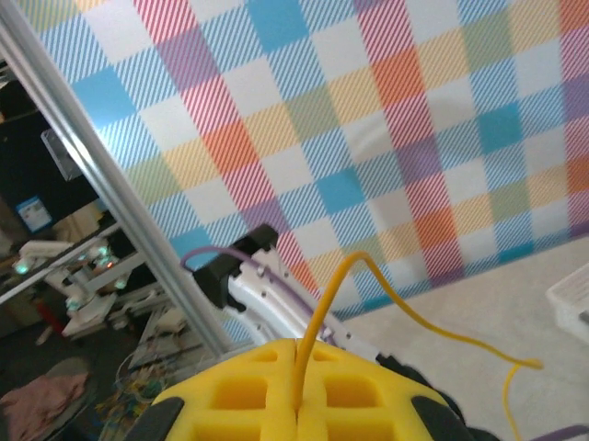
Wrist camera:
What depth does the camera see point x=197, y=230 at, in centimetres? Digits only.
79.0
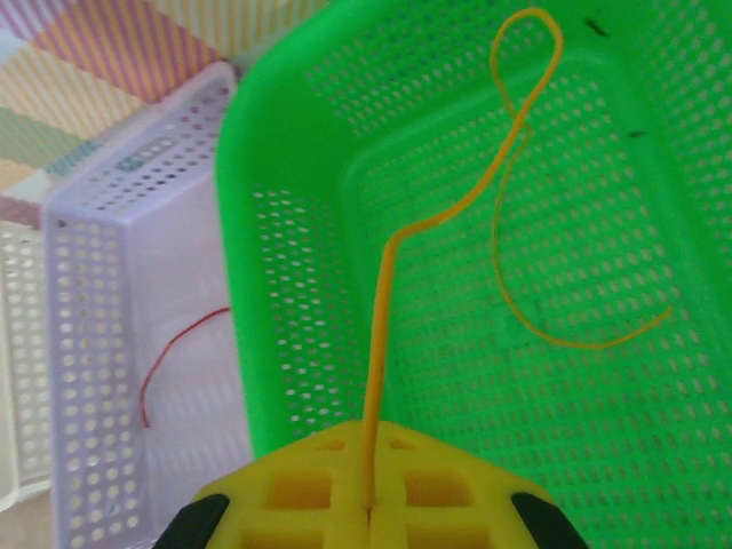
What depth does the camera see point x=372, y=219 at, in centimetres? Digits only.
32.6
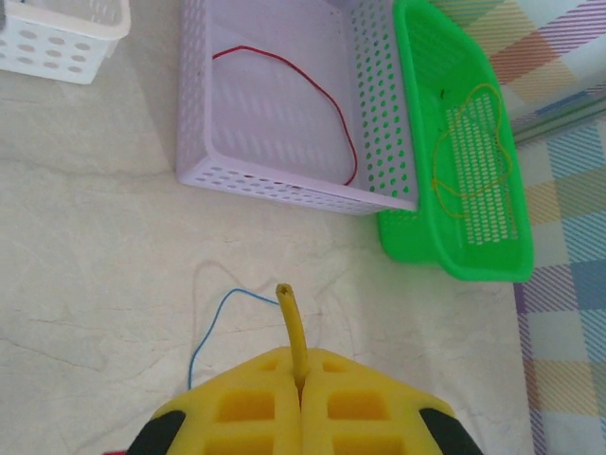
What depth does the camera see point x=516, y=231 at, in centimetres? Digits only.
54.3
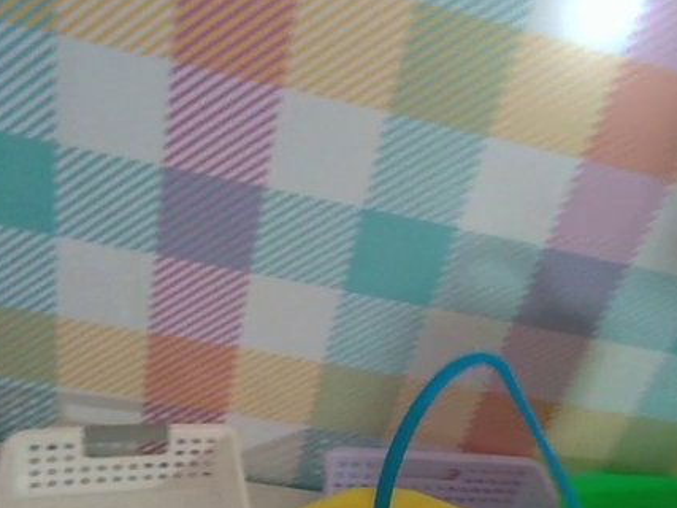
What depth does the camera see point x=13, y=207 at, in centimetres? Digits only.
56.1
